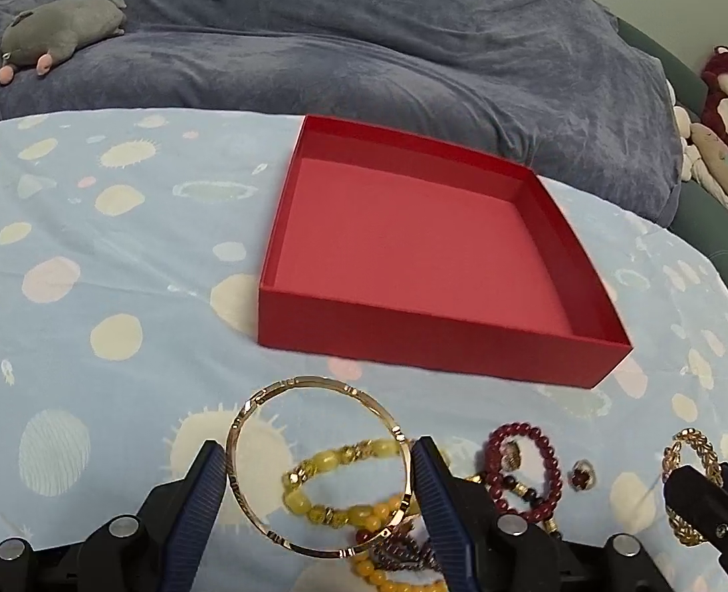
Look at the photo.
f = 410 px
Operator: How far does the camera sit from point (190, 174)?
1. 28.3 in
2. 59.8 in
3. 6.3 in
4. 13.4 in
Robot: 4. 13.4 in
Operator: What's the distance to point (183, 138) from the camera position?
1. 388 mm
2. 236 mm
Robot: 1. 388 mm
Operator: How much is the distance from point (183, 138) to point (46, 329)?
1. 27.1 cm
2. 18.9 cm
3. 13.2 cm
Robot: 1. 27.1 cm
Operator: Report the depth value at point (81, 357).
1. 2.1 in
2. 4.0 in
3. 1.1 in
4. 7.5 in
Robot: 4. 7.5 in
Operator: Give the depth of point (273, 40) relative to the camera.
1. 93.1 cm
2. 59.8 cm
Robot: 1. 93.1 cm
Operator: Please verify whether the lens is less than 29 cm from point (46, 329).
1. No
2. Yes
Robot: 2. Yes
